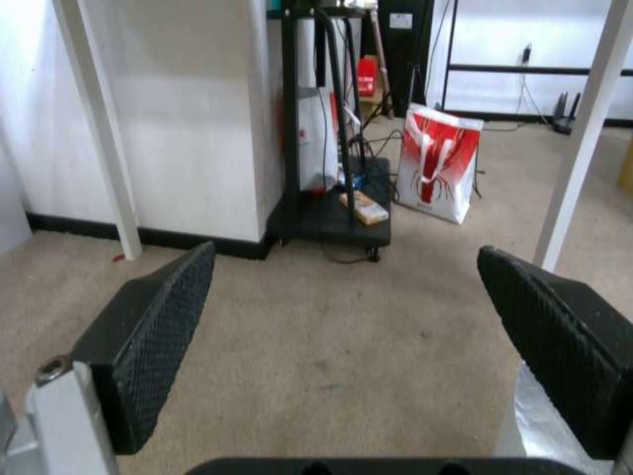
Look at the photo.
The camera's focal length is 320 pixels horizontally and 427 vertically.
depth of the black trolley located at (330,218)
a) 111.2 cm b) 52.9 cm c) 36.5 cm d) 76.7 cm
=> a
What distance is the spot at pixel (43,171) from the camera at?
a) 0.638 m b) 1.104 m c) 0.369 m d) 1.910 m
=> b
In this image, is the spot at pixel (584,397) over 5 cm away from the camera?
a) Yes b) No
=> a
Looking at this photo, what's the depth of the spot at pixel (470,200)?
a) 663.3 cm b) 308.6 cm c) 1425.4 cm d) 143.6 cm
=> d
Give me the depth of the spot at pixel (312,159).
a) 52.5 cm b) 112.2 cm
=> b
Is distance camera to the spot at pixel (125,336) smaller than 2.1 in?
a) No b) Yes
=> a
